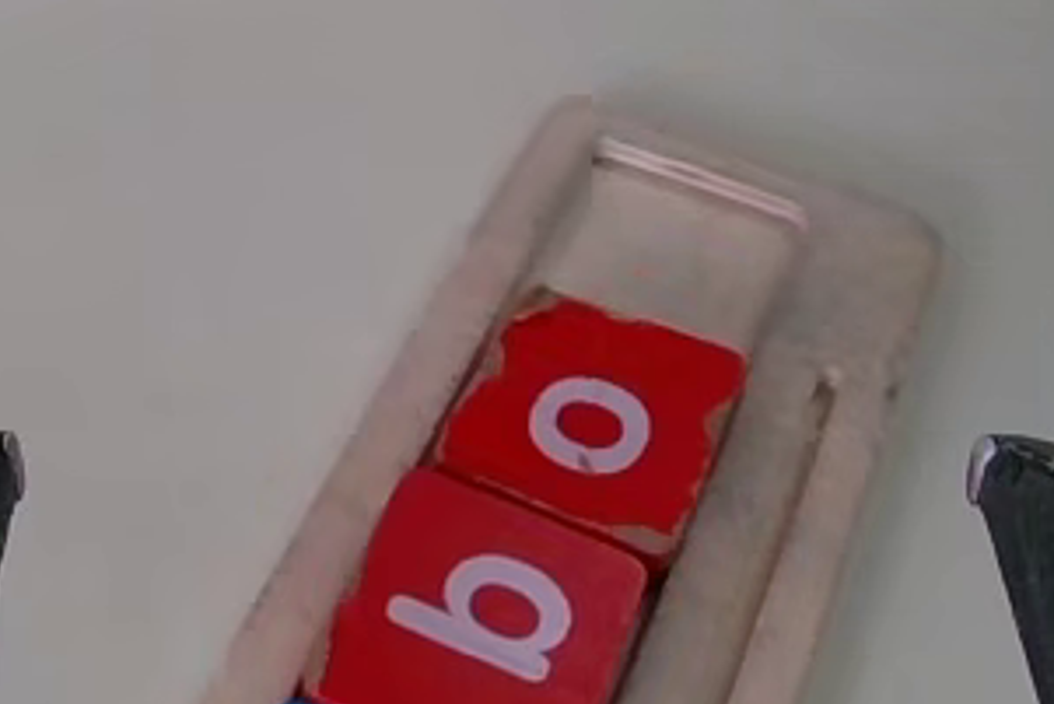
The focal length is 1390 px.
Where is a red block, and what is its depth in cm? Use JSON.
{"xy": [597, 411], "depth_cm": 17.2}
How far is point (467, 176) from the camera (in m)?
0.20
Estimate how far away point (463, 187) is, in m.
0.20
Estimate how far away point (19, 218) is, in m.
0.20
